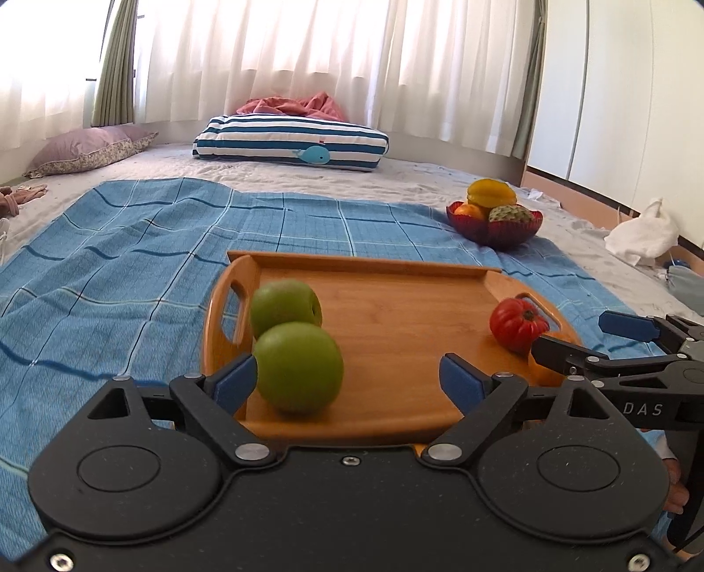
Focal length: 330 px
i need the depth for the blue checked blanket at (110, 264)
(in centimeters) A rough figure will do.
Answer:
32 cm.
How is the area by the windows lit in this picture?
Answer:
Bright daylight comes through the sheer curtains, making them look washed out.
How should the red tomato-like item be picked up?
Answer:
Gently, without squeezing it hard
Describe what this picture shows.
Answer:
A black gripper is in front of a wooden tray holding fruit and vegetables on a blue blanket, with a bowl of fruit, a striped cushion and curtained windows behind.
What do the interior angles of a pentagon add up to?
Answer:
540 degrees
